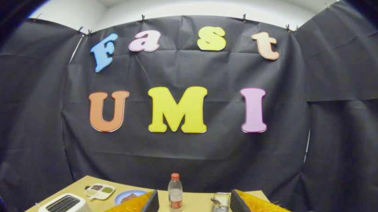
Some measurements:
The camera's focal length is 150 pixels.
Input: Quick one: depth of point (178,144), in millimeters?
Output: approximately 868 millimeters
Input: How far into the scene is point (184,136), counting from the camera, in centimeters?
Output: approximately 87.4 centimeters
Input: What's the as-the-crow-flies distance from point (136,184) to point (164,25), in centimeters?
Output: approximately 135.5 centimeters
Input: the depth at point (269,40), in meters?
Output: approximately 0.884 meters
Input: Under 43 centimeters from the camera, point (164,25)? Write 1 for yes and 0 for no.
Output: 0
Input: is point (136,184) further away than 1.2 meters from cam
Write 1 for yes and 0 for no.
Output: 0
